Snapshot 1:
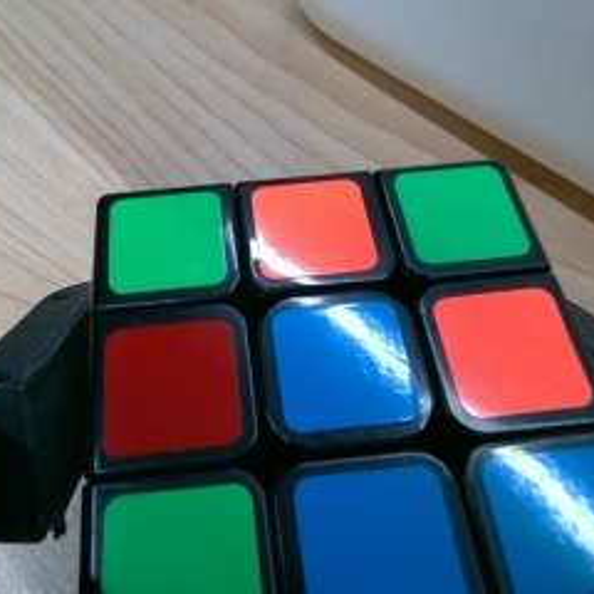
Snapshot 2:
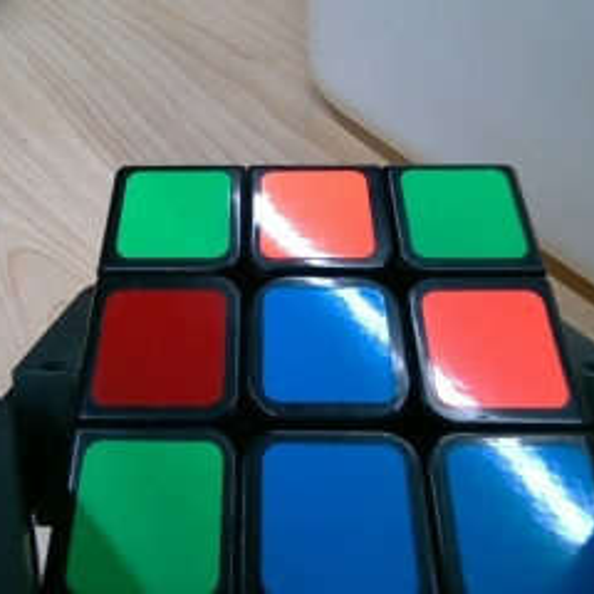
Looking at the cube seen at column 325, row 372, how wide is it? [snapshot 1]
1.7cm
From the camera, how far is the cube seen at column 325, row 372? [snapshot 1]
5.6cm
